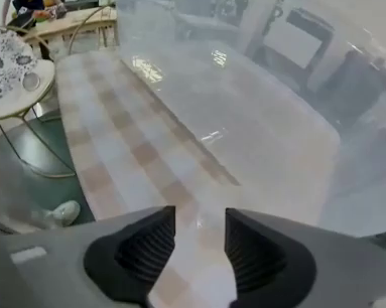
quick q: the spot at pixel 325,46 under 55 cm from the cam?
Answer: yes
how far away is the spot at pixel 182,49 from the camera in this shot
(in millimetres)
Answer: Approximately 411 mm.
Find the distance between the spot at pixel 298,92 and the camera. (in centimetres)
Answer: Looks like 40.5 cm.
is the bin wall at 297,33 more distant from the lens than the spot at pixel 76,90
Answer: yes
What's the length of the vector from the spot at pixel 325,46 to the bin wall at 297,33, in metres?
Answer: Close to 0.086 m.
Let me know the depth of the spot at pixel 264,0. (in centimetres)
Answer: I'd say 27.8 cm.
